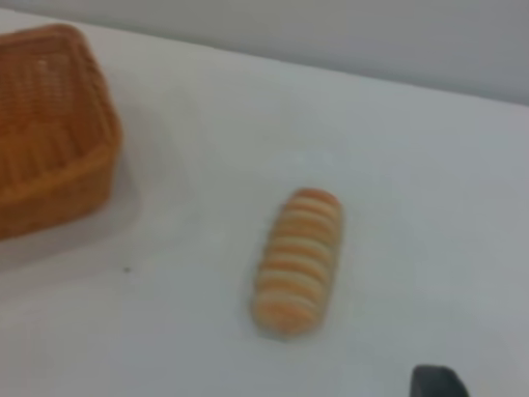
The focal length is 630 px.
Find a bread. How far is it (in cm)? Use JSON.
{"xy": [297, 266], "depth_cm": 51.7}
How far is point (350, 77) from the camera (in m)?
0.73
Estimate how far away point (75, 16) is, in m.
0.79
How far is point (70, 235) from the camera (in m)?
0.58
